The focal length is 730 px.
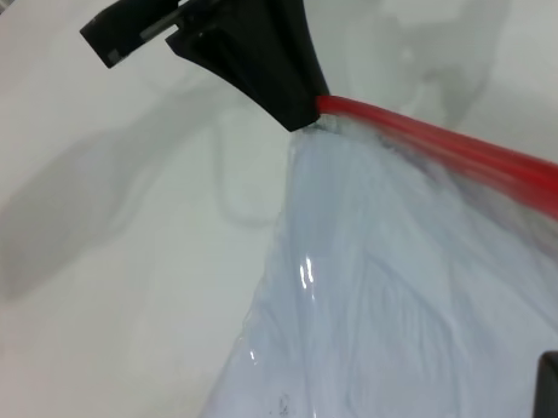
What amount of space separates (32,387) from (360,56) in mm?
300

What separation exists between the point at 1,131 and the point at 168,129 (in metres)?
0.212

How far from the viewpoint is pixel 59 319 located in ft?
1.660

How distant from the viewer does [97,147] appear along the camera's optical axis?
57.1cm

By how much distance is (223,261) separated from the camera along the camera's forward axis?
0.442 metres

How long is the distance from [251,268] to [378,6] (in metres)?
0.187

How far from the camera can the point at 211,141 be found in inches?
19.61

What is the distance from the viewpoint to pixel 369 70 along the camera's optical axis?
0.447 meters

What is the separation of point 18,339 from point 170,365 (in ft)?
0.487

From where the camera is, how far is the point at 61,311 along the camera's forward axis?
0.509 metres

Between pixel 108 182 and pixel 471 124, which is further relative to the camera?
pixel 108 182

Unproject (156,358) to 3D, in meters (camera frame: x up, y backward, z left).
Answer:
(-0.087, -0.438, 0.071)

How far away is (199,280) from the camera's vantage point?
446mm

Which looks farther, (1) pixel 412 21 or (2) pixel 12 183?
(2) pixel 12 183

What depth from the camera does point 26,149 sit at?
0.627 metres

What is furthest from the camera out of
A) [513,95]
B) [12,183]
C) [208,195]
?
[12,183]

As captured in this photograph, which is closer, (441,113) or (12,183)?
(441,113)

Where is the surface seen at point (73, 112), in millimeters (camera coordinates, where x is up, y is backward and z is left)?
(79, -613, 168)

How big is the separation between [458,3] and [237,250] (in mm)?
195

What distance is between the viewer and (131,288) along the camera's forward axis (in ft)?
1.571

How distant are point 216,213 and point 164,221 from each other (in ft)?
0.147

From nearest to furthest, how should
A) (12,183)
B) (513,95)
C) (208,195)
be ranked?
(513,95) < (208,195) < (12,183)

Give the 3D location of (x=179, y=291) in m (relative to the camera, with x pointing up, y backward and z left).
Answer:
(-0.050, -0.452, 0.060)
